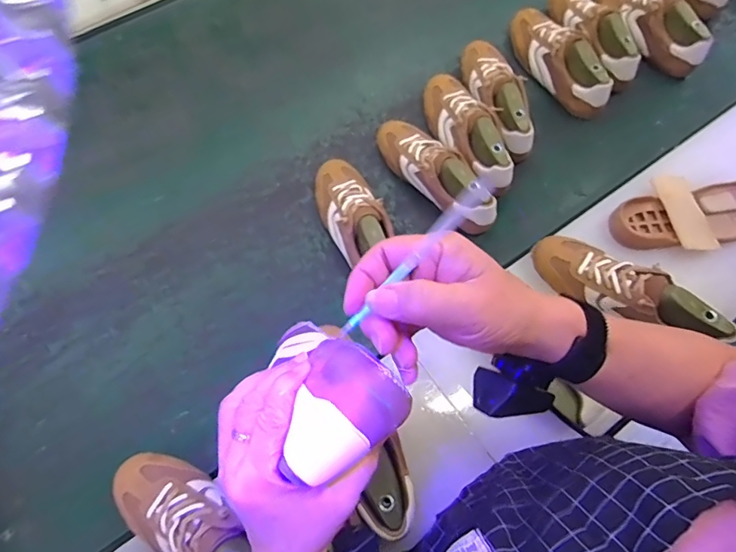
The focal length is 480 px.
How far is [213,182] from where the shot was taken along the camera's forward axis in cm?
83.0

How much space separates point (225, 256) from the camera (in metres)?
0.775

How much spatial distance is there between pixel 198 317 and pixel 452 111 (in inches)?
20.99

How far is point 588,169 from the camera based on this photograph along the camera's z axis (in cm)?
85.4

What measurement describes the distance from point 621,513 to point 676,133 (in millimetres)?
869

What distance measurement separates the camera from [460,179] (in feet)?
2.383

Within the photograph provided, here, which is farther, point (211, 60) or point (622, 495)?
point (211, 60)

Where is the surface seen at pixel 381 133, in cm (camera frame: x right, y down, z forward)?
(2.5, -25.0, 84.1)

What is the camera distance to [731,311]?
2.216 ft

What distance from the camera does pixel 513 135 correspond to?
78.4 centimetres

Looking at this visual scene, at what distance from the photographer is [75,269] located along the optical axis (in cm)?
76.5

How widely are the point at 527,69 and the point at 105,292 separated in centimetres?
84.7

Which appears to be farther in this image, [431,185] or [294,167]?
[294,167]

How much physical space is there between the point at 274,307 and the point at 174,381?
0.174 m

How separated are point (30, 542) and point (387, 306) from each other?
2.096 ft

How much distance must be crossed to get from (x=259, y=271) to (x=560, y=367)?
1.777 feet

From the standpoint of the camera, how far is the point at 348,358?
28.9 cm

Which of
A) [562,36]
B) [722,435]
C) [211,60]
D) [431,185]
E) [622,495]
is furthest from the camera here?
[211,60]

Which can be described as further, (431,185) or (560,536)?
(431,185)

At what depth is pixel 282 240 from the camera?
78.8cm

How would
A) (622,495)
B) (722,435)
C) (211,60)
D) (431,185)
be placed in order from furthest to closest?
(211,60) > (431,185) > (722,435) > (622,495)

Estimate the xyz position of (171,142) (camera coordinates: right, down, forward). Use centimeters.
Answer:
(-33.9, -23.1, 84.9)

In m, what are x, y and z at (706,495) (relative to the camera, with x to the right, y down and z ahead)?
(0.163, 0.105, 0.223)
